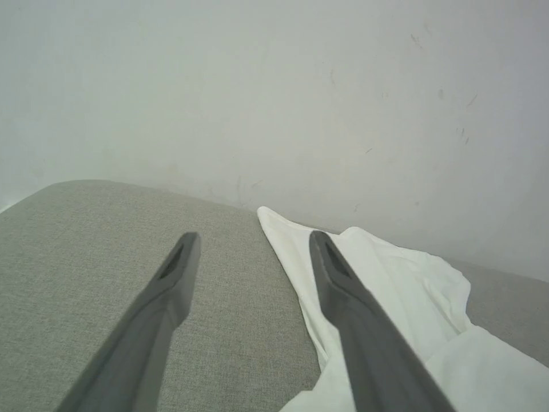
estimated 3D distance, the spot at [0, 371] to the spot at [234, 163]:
45 cm.
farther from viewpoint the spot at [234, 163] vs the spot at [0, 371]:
The spot at [234, 163].
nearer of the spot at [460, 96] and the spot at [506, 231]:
The spot at [460, 96].
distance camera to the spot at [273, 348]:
24 cm.
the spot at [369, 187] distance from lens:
60 cm.
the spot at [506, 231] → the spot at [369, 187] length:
36 cm.
